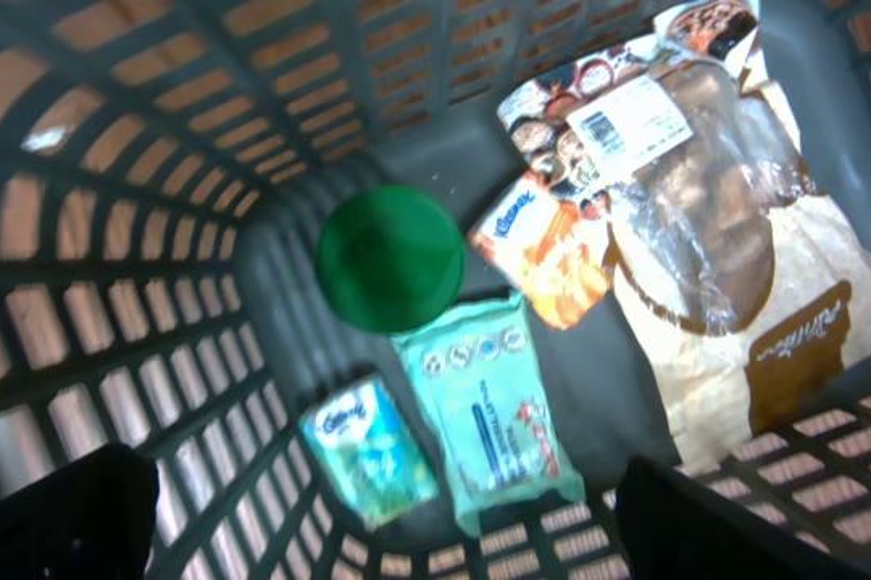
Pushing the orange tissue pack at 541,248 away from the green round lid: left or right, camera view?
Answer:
right
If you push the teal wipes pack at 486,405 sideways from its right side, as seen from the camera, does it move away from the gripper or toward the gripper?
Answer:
toward the gripper
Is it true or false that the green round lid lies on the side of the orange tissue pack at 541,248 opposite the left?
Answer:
false
